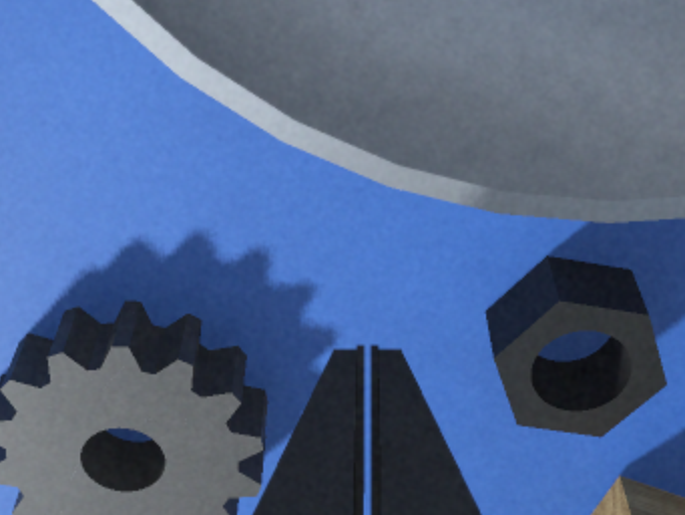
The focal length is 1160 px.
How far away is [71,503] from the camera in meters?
0.205

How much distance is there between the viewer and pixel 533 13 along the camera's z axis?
151mm

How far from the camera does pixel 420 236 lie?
19.1 cm

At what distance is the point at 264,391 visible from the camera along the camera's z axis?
208 millimetres

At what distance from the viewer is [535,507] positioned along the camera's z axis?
0.734ft

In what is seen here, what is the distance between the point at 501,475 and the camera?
219mm

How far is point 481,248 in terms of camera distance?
192 millimetres

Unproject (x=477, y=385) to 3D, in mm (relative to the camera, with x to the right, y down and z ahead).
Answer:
(24, 23, 208)

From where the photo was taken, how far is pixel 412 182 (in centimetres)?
13.4
